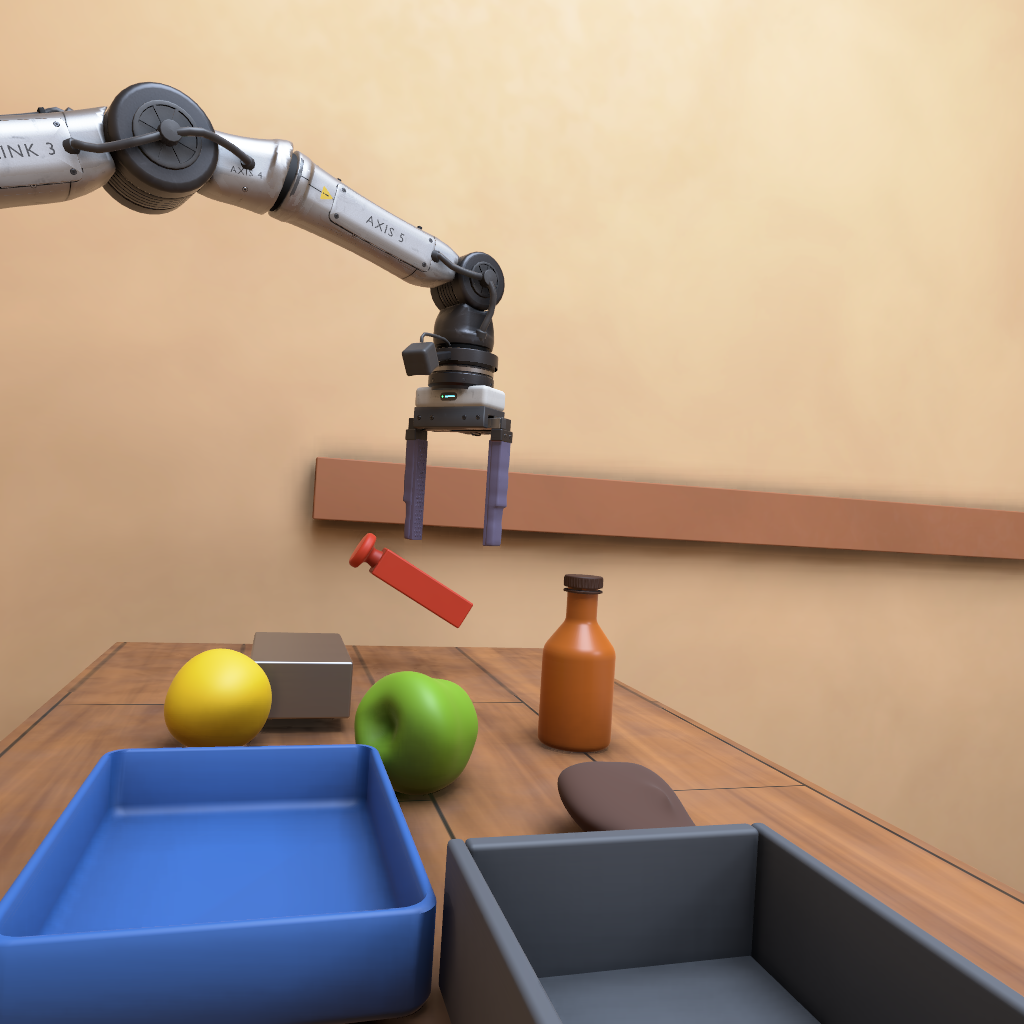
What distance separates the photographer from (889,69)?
1299 mm

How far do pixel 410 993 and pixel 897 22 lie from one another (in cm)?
156.0

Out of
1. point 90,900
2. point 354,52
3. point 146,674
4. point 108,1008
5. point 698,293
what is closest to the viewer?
point 108,1008

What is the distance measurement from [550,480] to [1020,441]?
872mm

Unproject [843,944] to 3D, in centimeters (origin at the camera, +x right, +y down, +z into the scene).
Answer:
(10.3, 13.5, 24.9)

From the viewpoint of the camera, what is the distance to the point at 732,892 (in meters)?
0.291

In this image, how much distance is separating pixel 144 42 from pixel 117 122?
567mm

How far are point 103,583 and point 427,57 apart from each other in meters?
0.812

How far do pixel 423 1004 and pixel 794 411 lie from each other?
1.148 metres

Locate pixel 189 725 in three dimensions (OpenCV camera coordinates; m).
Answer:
(-0.194, 0.128, 0.481)

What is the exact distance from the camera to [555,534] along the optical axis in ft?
3.769

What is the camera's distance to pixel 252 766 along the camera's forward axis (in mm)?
403

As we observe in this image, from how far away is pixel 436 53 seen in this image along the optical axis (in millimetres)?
1093

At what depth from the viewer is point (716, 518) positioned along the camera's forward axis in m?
1.181

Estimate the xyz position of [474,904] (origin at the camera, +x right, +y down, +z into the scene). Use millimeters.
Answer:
(-11, 112, 230)

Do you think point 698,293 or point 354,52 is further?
point 698,293

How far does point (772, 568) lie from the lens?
4.097 feet

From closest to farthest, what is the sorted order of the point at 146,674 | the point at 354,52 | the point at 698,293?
the point at 146,674 → the point at 354,52 → the point at 698,293

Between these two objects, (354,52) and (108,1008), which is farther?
(354,52)

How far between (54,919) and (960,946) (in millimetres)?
343

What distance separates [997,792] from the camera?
54.24 inches

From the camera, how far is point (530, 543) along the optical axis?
1139 mm

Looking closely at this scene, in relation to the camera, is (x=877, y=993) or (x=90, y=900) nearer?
(x=877, y=993)
